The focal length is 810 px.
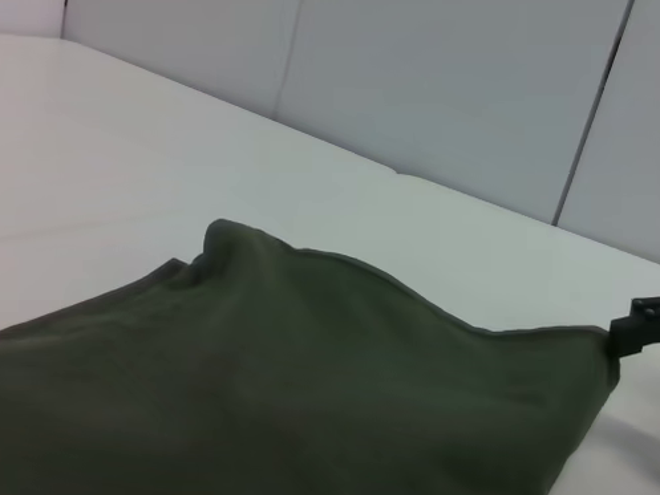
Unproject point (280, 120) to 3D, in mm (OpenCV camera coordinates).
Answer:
(-63, -163, 1035)

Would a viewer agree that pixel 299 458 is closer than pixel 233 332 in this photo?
Yes

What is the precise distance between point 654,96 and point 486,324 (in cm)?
39.2

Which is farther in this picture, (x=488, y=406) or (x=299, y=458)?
(x=488, y=406)

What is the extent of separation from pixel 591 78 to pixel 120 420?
25.79 inches

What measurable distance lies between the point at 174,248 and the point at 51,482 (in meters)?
0.26

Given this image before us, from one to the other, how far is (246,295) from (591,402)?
0.21m

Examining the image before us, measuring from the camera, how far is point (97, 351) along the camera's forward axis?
0.39 m

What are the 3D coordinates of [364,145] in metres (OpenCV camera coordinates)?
(0.042, -0.125, 0.982)

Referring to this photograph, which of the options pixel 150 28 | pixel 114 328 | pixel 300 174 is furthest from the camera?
pixel 150 28

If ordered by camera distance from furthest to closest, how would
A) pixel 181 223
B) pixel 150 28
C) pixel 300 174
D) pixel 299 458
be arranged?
1. pixel 150 28
2. pixel 300 174
3. pixel 181 223
4. pixel 299 458

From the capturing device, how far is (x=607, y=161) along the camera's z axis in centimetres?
84.1

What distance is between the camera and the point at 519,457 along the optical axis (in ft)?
1.29

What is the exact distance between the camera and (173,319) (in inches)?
17.45

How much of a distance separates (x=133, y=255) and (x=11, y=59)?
0.57 m

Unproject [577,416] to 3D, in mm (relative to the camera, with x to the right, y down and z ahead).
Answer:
(134, 92, 441)

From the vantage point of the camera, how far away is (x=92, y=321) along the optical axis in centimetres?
41.9

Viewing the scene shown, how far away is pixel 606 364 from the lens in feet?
1.62

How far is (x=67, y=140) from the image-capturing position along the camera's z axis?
2.367ft

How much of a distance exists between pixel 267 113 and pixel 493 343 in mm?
614

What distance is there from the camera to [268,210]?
67.5 cm

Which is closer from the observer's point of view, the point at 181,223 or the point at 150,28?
the point at 181,223

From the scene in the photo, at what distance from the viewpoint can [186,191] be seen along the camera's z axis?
26.19 inches
